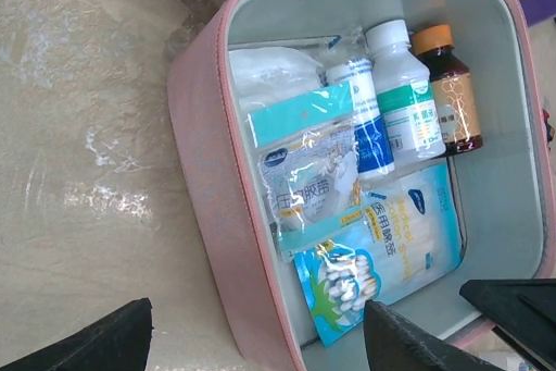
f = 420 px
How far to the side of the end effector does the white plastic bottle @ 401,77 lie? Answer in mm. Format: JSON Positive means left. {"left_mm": -95}
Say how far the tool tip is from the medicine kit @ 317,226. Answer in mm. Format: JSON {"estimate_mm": 132}
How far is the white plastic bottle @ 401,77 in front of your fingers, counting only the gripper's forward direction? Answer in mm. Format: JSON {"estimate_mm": 199}
